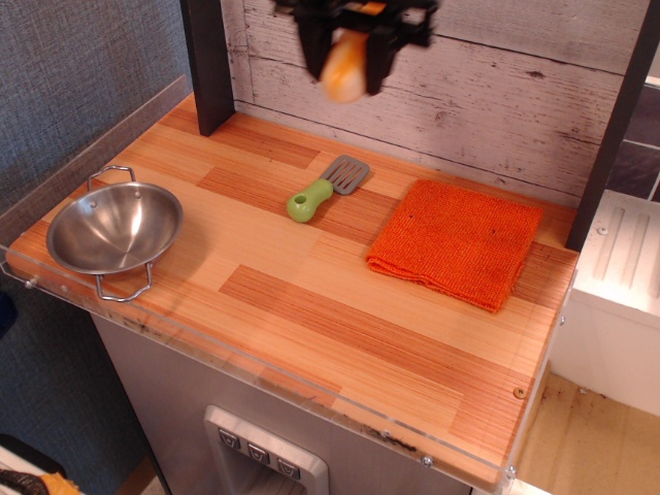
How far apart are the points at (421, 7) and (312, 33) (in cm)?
6.9
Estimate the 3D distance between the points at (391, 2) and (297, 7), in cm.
5.8
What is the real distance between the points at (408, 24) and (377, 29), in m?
0.02
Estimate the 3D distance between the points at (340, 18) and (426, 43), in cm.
5.4
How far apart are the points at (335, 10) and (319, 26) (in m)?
0.01
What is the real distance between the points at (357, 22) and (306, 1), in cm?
3.3
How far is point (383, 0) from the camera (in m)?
0.36
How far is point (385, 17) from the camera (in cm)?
36.8
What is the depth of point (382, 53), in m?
0.38
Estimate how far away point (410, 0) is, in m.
0.36
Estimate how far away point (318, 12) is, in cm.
37.9
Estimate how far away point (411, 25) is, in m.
0.37
